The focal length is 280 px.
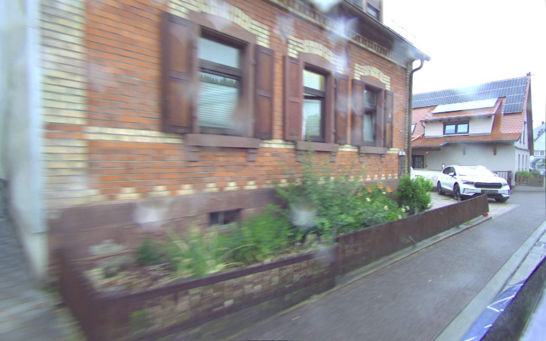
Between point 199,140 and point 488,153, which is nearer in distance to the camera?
point 199,140

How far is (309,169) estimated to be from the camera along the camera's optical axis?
191 inches

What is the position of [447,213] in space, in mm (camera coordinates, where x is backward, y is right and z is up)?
(-5609, 3532, -891)

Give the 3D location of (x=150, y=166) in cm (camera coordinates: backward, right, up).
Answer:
(-372, -156, 1)

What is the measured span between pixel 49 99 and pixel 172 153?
56.9 inches

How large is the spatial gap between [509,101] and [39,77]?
27.3 metres

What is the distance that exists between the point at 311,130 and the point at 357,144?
4.45 ft

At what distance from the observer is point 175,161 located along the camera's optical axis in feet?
13.0

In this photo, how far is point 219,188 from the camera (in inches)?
174

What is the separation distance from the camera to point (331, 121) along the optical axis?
625 centimetres

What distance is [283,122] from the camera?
529 cm

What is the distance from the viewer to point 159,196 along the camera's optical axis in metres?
3.81

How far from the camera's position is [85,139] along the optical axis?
3194 millimetres

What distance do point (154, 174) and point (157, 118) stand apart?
71 centimetres

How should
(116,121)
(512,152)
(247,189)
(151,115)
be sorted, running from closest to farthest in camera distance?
(116,121) < (151,115) < (247,189) < (512,152)

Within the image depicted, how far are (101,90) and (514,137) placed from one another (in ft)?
76.2

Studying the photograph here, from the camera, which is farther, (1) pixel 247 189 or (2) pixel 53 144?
(1) pixel 247 189

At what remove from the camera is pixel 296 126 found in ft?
17.9

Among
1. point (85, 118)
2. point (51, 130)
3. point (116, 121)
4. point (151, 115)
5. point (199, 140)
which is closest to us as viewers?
point (51, 130)

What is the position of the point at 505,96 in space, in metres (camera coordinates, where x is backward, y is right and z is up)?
(-21.35, 17.87, 5.14)

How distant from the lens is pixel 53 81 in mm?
3003

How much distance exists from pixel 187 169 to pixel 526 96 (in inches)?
1021

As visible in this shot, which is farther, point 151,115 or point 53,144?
point 151,115
